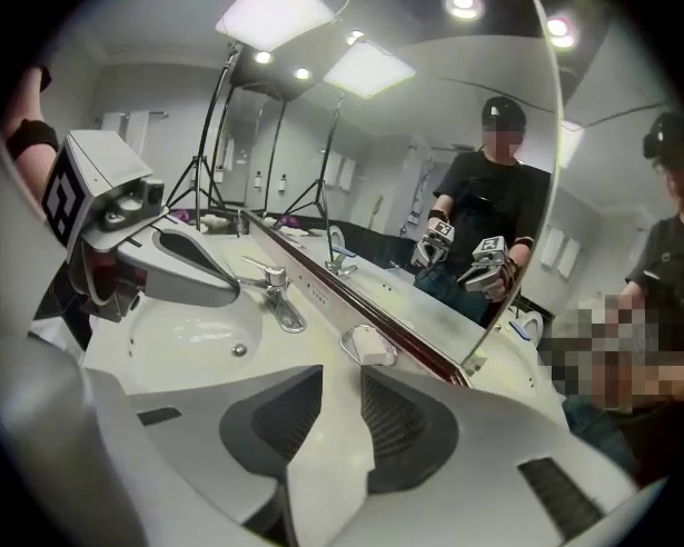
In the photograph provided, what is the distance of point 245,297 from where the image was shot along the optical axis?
1.530 ft

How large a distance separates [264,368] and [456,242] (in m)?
0.893

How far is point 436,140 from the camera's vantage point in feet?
4.914

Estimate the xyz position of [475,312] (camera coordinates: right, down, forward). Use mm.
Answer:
(679, 196, 697)

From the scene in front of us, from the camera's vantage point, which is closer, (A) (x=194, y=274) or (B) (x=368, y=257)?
(A) (x=194, y=274)

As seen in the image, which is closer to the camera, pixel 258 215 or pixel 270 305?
pixel 270 305

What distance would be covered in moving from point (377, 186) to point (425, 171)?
28.96 inches

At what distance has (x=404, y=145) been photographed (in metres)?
1.599

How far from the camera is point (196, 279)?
10.8cm

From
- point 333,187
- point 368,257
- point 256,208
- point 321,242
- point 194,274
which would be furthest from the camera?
point 368,257

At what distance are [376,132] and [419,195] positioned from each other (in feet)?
3.265

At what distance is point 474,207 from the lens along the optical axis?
0.632 meters

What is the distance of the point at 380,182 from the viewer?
1.870m

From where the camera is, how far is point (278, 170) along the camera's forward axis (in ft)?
4.601

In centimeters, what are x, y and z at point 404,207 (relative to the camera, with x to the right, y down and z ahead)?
(80.6, -86.9, 202.5)

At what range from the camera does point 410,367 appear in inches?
10.55

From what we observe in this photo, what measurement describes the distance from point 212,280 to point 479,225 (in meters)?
0.924

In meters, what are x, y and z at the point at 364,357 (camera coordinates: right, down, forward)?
(0.035, 0.135, 0.248)

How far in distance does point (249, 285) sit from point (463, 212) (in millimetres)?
933

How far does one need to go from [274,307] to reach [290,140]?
5.404 feet

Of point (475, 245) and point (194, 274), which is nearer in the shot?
point (194, 274)

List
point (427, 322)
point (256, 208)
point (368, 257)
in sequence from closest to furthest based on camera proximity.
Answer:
point (427, 322) → point (256, 208) → point (368, 257)

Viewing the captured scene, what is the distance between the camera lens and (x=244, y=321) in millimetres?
379
